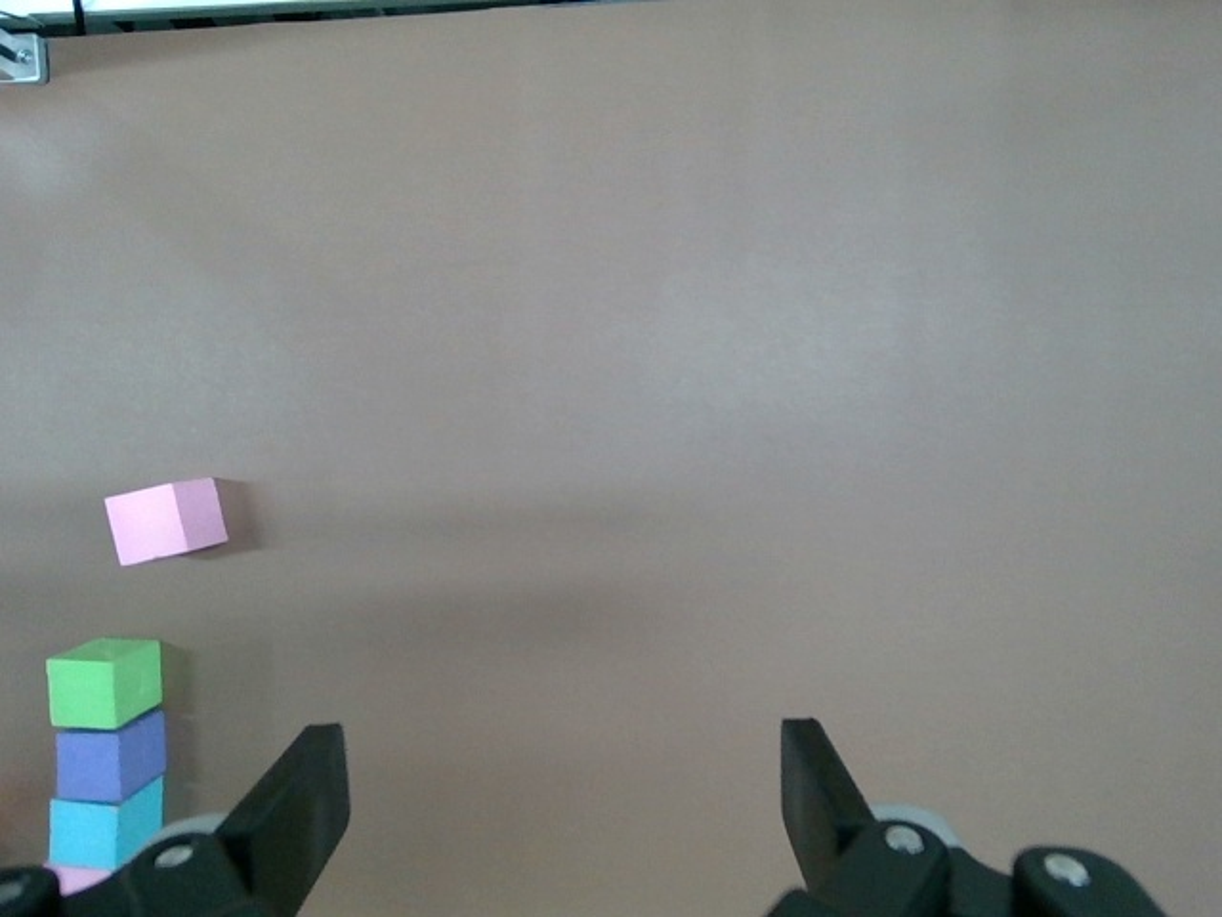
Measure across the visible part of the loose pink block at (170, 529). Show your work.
Actual size ≈ 5.9 cm
Edge pixels: (162, 486), (176, 555)
Apparent size = √((176 − 162)² + (555 − 486)²) = 70 px
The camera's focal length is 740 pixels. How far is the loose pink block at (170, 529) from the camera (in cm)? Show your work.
Depth = focal length × actual size / apparent size = 740 × 5.9 / 70 = 62.4 cm
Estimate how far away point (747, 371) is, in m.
0.63
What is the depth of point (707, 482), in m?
0.64
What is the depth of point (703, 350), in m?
0.64
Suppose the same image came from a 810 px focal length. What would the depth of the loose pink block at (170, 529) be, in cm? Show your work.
Depth = focal length × actual size / apparent size = 810 × 5.9 / 70 = 68.3 cm
